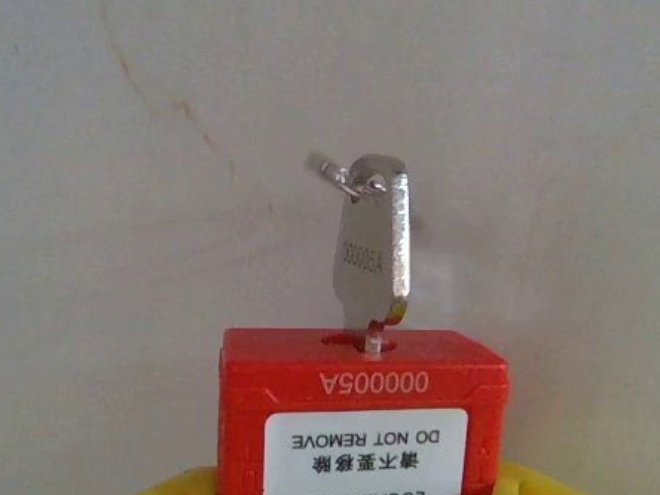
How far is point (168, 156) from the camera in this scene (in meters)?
0.132

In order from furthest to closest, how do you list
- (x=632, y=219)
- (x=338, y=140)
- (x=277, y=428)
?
(x=338, y=140) → (x=632, y=219) → (x=277, y=428)

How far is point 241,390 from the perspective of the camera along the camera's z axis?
6.7 cm

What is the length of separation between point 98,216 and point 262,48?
0.056 m

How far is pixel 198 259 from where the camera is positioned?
0.421 feet

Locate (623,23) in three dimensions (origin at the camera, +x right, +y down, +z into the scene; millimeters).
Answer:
(47, -36, 94)

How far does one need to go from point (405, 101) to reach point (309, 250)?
0.034 m

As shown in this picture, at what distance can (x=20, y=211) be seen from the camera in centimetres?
15.3

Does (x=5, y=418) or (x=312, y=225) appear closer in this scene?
(x=312, y=225)

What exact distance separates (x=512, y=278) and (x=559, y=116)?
1.10 inches

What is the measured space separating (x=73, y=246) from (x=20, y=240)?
1.9 cm

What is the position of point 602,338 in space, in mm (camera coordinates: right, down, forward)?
(45, 15, 94)

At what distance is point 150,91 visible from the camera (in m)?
0.135

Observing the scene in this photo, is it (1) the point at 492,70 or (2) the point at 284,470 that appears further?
(1) the point at 492,70

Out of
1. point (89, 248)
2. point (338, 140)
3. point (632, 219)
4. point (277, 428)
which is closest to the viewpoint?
point (277, 428)

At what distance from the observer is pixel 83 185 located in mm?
143

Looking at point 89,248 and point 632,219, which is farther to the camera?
point 89,248

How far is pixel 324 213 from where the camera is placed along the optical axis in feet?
0.379

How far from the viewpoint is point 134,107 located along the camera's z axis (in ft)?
0.448

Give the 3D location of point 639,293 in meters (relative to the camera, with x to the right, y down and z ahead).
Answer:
(0.050, 0.007, 0.092)

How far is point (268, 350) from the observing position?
7.3cm

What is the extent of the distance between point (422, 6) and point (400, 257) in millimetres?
56

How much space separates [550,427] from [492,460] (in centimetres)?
2.9
